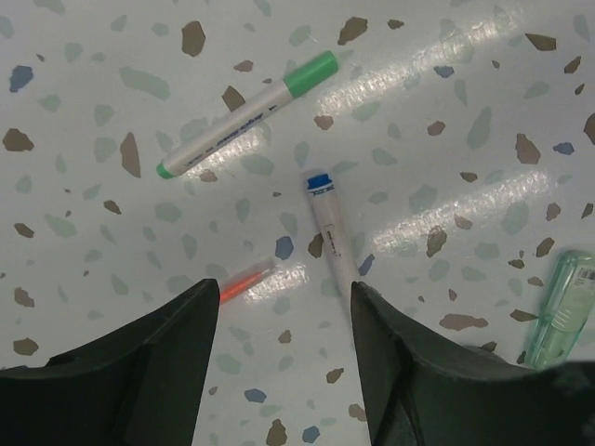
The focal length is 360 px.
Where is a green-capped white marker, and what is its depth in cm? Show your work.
Pixel: (246, 113)
Edge pixels: (159, 173), (334, 58)
Span in pixels = sqrt((334 - 159)^2 + (173 - 58)^2) = 209 px
True span ≈ 12.2 cm
Distance = focal length * true span / span in pixels = 360 * 12.2 / 209 = 21.0 cm
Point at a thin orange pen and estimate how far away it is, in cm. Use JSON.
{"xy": [244, 281], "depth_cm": 23.8}
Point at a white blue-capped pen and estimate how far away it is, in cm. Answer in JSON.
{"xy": [330, 228], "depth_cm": 21.4}
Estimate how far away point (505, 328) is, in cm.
23.9
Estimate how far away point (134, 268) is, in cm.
24.3
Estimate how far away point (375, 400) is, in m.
0.100
